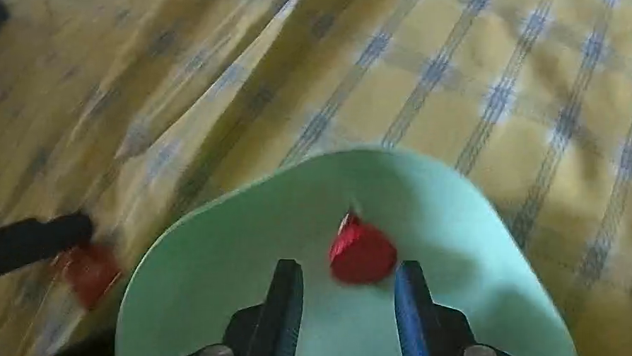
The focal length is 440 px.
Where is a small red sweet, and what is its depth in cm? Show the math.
Position in the image: (361, 256)
Edge pixels: (343, 285), (378, 228)
Size in the image = sqrt((378 - 343)**2 + (285 - 228)**2) = 67 px
Actual size ~ 2.3 cm
Distance from the camera = focal length * actual size / size in the image = 440 * 2.3 / 67 = 15.1 cm
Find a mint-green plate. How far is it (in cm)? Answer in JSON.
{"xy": [519, 315], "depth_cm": 12.0}
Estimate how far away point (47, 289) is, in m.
0.160
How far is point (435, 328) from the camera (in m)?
0.089
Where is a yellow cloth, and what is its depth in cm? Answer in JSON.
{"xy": [597, 74], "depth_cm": 16.4}
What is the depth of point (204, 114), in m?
0.183
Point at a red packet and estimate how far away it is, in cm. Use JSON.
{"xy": [90, 276], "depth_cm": 15.4}
